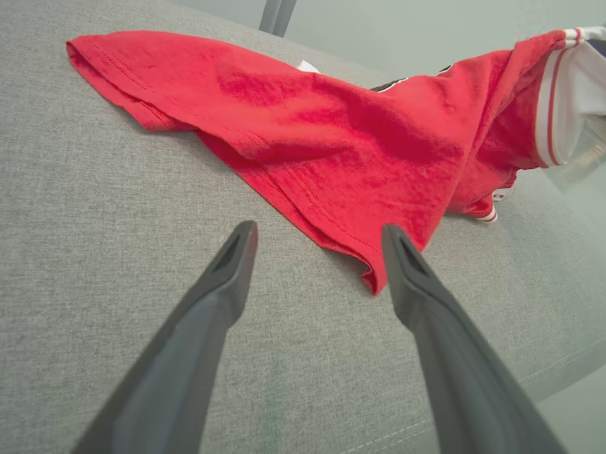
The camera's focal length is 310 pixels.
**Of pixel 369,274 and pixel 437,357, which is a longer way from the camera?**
Pixel 369,274.

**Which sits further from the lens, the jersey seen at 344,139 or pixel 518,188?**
Pixel 518,188.

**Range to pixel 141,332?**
~14.5 centimeters.

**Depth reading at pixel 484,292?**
~26.5 centimeters.

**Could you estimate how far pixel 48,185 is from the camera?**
~15.7 centimeters.

